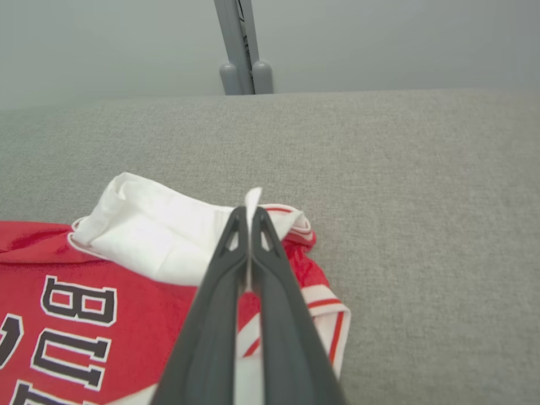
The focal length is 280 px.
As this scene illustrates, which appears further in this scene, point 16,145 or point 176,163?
point 16,145

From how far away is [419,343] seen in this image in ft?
0.526

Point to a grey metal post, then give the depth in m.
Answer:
(240, 45), 0.529 m

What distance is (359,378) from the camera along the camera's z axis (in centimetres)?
15.3

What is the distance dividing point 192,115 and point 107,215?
0.192 m

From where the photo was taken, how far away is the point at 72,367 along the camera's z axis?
0.161 metres

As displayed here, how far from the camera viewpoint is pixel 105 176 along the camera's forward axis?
25.3 centimetres

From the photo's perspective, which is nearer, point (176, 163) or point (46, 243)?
point (46, 243)

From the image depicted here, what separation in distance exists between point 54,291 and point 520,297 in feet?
1.017

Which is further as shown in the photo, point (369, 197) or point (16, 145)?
point (16, 145)

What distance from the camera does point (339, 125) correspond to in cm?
26.7

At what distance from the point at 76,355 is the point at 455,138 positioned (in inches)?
13.00

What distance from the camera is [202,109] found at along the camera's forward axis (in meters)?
0.309

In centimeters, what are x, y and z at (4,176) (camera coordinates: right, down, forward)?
(-28.7, -2.8, 27.3)

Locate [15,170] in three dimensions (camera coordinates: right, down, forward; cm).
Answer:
(-27.9, -3.5, 27.7)

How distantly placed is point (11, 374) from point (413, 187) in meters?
0.306

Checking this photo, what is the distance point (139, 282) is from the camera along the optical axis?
0.188 meters

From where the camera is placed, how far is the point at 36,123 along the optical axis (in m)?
0.340
